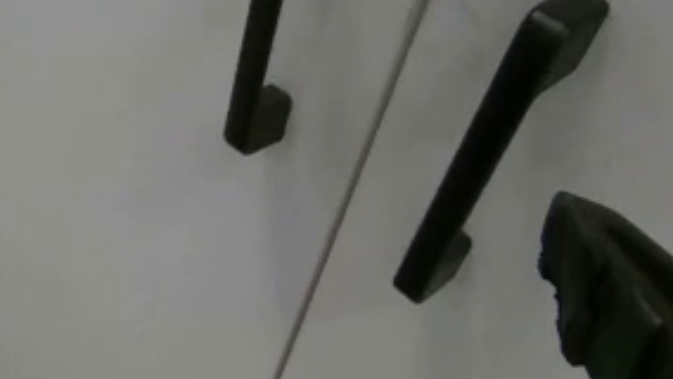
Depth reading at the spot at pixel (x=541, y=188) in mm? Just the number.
217

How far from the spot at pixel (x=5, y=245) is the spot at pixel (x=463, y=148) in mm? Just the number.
382

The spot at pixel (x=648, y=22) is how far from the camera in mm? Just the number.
185

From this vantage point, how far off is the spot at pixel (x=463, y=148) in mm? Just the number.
197

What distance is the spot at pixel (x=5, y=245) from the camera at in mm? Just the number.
483

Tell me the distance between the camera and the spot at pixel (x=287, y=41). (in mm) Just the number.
256

